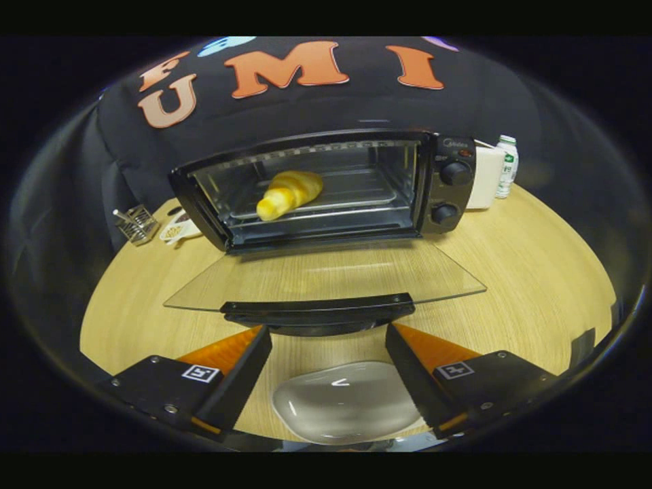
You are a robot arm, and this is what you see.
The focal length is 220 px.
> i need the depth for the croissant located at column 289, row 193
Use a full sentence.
The picture puts the croissant located at column 289, row 193 at a depth of 300 mm.
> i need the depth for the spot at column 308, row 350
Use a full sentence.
The picture puts the spot at column 308, row 350 at a depth of 222 mm.
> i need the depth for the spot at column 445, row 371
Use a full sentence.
The picture puts the spot at column 445, row 371 at a depth of 71 mm.
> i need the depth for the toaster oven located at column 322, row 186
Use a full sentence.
The picture puts the toaster oven located at column 322, row 186 at a depth of 363 mm.
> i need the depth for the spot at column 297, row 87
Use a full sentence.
The picture puts the spot at column 297, row 87 at a depth of 563 mm.
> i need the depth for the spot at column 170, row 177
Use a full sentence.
The picture puts the spot at column 170, row 177 at a depth of 226 mm.
